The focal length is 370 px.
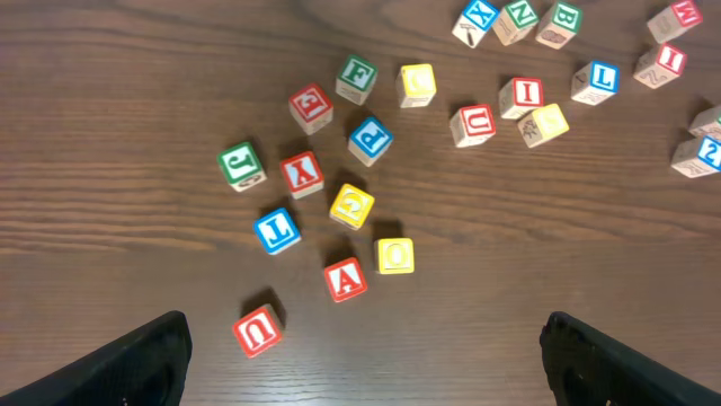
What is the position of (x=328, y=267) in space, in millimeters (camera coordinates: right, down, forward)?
(-29, 54, 309)

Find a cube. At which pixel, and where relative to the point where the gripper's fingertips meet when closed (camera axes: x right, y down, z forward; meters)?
[345, 280], offset (-0.014, 0.031, 0.214)

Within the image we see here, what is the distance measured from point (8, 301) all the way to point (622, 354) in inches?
16.63

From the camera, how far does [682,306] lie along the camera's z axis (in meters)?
0.373

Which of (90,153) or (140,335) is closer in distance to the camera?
(140,335)

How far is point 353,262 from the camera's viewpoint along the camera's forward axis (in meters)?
0.312

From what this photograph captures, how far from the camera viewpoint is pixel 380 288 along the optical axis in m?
0.342

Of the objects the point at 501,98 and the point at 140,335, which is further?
the point at 501,98

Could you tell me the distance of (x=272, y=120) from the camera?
0.357 meters

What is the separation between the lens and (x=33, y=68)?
0.340 m

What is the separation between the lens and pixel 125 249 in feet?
1.054

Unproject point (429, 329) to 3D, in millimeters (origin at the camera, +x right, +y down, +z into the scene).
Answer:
(62, 118, 341)

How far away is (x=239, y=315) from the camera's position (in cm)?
32.3

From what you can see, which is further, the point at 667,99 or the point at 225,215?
the point at 667,99

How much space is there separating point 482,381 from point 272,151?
29.3 cm

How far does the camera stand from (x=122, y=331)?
1.017ft

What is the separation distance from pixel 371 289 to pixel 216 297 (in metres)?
0.138

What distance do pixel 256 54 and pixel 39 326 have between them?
1.008 feet
